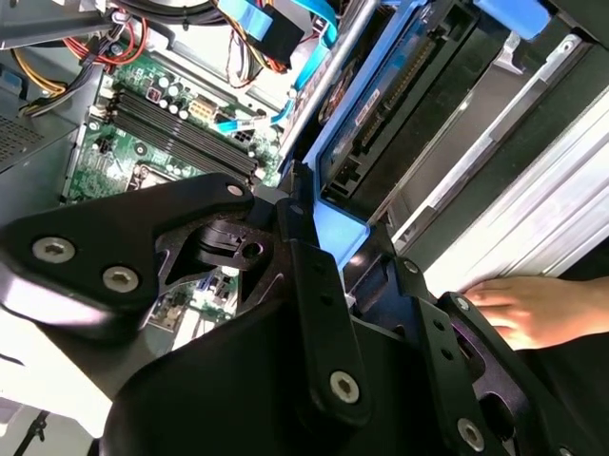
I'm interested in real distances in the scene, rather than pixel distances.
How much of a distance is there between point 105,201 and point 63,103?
1.079 feet

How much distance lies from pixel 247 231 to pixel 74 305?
5.1 cm

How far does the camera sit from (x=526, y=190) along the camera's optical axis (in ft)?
1.258

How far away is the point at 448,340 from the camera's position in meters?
0.090

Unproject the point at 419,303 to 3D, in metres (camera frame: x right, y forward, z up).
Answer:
(0.031, 0.099, -0.021)

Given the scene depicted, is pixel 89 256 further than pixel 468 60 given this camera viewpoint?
No

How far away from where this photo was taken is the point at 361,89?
0.144 m

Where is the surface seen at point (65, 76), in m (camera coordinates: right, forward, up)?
(-0.208, 0.326, 0.131)

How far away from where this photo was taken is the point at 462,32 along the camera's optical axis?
4.64 inches

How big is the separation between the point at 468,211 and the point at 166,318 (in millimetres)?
351

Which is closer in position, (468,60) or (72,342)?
(72,342)

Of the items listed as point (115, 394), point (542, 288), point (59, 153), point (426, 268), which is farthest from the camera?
point (542, 288)

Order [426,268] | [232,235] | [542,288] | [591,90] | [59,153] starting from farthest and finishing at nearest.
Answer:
[542,288], [59,153], [426,268], [591,90], [232,235]

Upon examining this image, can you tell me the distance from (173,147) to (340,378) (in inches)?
12.53

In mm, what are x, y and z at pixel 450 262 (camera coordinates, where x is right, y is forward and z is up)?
(170, 434, -43)

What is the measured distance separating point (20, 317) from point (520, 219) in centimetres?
44.2

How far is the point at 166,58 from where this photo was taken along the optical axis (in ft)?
1.026

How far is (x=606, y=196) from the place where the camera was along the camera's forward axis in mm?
384

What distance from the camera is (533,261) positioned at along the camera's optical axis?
430 mm

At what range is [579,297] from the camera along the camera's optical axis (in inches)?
16.68

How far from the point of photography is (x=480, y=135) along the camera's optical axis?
0.184m

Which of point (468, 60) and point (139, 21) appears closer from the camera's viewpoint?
point (468, 60)

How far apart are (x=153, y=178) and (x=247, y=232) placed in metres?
0.291
